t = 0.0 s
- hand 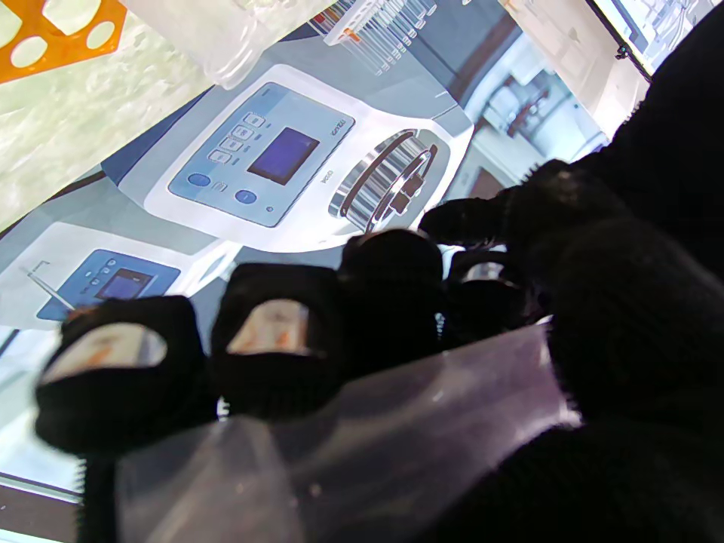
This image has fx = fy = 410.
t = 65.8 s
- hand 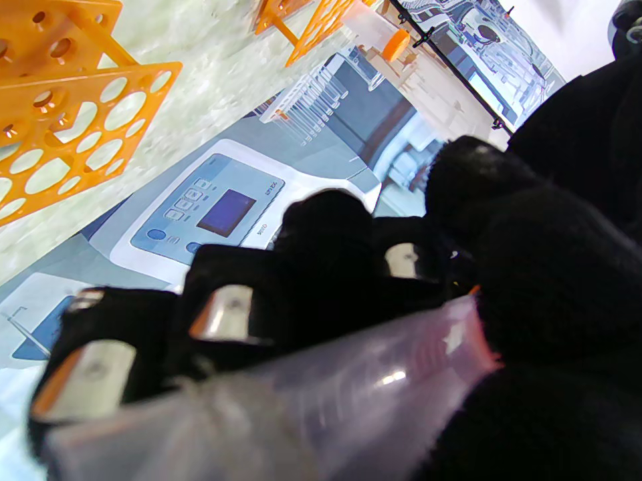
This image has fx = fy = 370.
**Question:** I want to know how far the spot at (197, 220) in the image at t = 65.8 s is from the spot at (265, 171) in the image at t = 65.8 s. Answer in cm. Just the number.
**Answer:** 25.0

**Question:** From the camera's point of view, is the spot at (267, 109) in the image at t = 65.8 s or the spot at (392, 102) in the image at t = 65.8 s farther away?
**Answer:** spot at (392, 102) in the image at t = 65.8 s

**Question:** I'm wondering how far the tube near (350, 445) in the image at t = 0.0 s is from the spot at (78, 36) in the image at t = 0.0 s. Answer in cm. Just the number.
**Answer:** 22.4

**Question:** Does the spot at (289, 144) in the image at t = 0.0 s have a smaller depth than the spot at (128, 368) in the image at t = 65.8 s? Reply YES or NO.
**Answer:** NO.

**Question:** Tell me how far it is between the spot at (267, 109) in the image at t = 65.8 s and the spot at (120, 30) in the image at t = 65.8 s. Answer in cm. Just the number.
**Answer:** 83.0

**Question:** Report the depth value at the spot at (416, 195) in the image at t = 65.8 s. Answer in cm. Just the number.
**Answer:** 128.2

